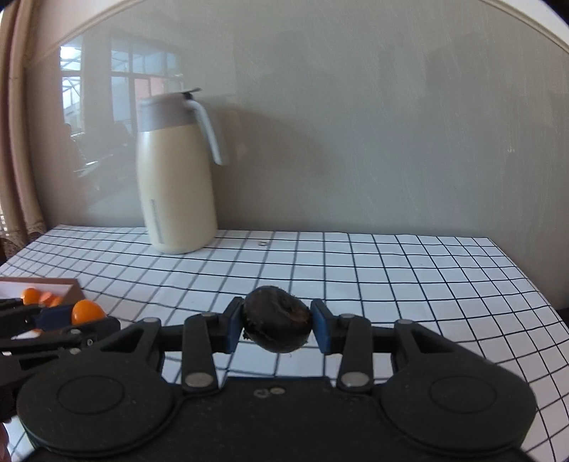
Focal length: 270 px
Operator: Suppose you trimmed away the right half of the picture. Would most of the small orange fruit @ (85, 310) remain?
Robot: Yes.
Operator: Approaching the dark fruit @ (277, 321) to sweep it apart from the small orange fruit @ (85, 310): come at it from the left or right, in camera terms?
Robot: Left.
